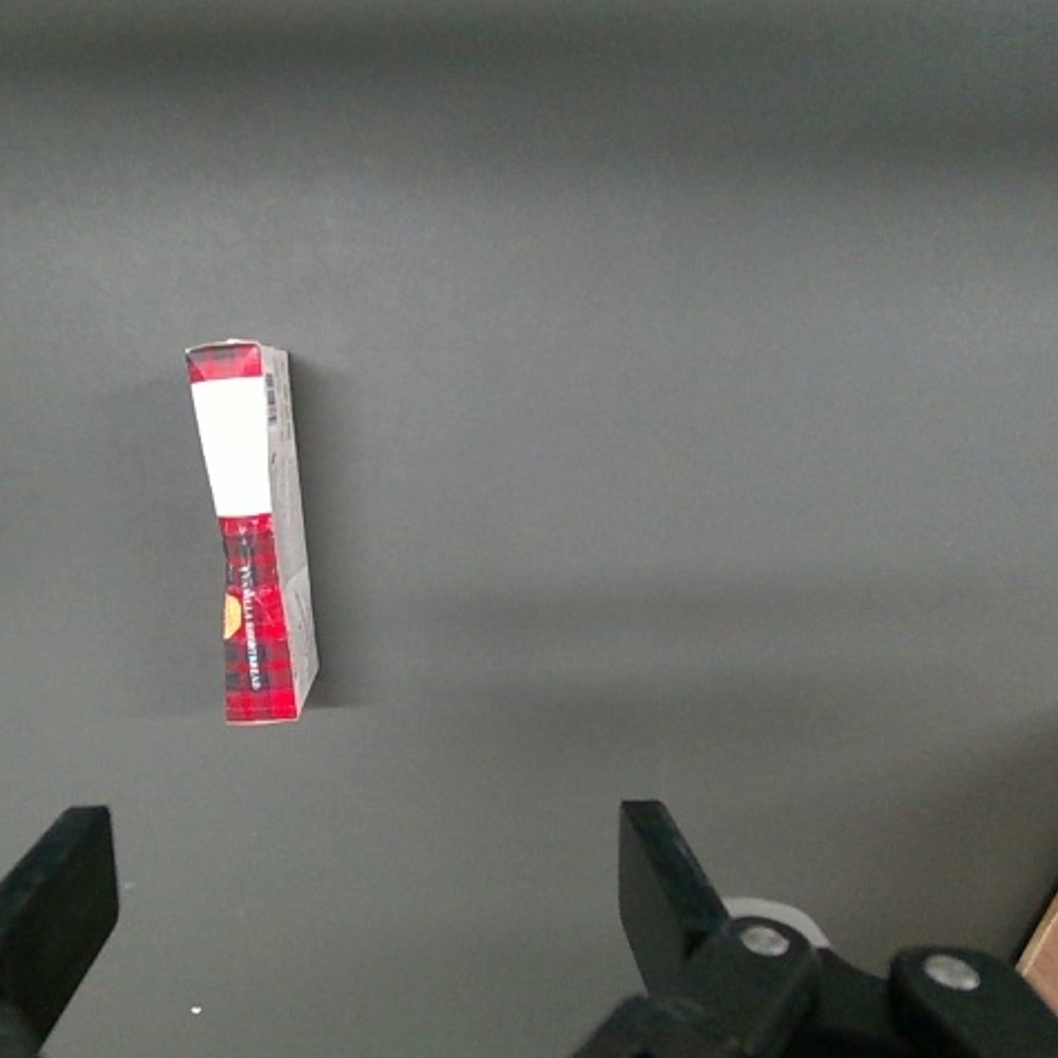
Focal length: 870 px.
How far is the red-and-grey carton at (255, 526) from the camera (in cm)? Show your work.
Actual size ≈ 21.3 cm
Edge pixels: (234, 339), (278, 721)
Apparent size = √((278 - 234)² + (721 - 339)²) = 385 px
Depth = focal length × actual size / apparent size = 870 × 21.3 / 385 = 48.1 cm
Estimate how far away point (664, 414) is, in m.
0.520
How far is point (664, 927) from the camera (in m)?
0.111
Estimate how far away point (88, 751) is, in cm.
56.0
